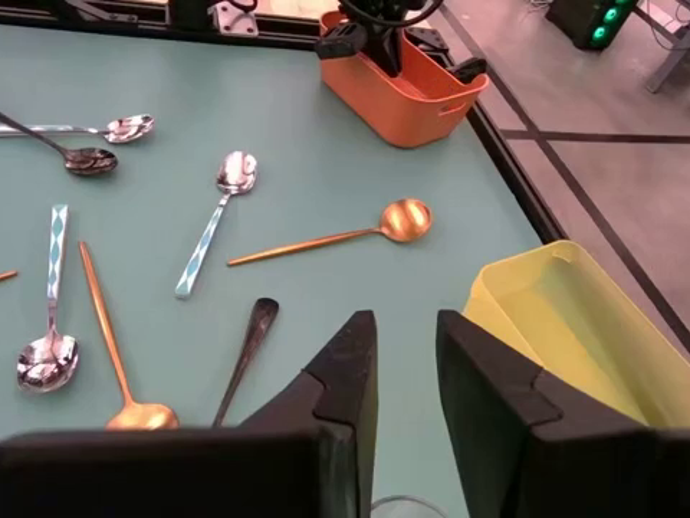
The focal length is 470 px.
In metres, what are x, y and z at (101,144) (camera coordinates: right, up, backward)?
(-0.245, 0.115, -0.473)

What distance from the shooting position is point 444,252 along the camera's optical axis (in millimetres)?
481

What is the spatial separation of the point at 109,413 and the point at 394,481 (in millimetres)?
202

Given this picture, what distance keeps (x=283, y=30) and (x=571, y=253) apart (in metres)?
0.508

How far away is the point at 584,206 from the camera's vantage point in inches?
80.07

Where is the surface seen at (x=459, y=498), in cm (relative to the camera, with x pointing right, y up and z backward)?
(8.2, -17.1, -33.2)

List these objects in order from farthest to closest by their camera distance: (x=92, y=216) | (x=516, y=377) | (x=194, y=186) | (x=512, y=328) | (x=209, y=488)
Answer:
1. (x=194, y=186)
2. (x=92, y=216)
3. (x=512, y=328)
4. (x=516, y=377)
5. (x=209, y=488)

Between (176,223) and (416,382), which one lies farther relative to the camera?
(176,223)

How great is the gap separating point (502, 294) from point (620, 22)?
368.7 cm

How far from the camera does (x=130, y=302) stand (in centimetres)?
37.3

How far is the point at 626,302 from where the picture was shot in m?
0.400

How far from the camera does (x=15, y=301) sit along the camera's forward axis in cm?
35.5

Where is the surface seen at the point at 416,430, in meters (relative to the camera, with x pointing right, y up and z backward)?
(0.055, -0.132, -0.357)

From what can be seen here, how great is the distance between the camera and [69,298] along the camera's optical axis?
0.365 m

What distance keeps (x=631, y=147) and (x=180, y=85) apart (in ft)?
8.635

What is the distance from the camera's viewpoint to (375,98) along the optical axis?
0.545 meters

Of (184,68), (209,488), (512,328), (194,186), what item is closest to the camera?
(209,488)

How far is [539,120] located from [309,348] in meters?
2.463

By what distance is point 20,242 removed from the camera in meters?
0.387

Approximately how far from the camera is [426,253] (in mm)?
474

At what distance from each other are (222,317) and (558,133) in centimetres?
246.1

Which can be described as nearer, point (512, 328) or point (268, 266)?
point (512, 328)

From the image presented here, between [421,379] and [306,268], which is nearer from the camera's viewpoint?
[421,379]
